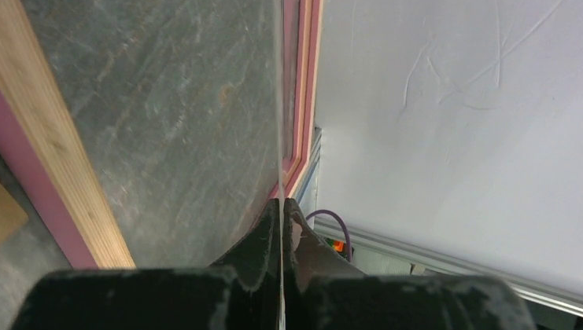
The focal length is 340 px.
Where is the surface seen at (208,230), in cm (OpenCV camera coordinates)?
(-6.9, 5.5, 28.5)

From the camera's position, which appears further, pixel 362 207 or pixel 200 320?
pixel 362 207

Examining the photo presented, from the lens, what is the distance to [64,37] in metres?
0.122

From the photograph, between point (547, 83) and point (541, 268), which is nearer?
point (547, 83)

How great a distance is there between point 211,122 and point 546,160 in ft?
1.751

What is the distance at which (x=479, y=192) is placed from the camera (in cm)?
61.5

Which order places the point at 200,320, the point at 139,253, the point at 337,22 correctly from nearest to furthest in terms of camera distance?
the point at 200,320 < the point at 139,253 < the point at 337,22

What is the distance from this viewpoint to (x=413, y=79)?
0.512 metres

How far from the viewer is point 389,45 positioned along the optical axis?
48.8 cm

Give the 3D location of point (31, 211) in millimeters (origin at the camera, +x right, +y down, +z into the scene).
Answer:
(-99, 18, 127)

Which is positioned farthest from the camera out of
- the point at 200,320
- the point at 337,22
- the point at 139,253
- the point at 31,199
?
the point at 337,22

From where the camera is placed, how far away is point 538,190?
568mm

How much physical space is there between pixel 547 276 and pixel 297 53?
69.9 centimetres

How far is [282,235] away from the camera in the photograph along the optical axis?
0.326 ft

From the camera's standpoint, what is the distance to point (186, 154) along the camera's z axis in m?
0.221

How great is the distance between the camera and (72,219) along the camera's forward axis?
0.120 metres

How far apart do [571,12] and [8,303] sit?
1.813ft

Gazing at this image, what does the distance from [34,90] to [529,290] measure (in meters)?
0.889

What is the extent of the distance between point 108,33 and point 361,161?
0.568m

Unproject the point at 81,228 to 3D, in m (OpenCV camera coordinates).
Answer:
(-0.079, 0.024, 0.125)

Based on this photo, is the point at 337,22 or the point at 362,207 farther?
the point at 362,207

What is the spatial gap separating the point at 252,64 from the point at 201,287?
0.880ft

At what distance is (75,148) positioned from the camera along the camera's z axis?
11.4 centimetres
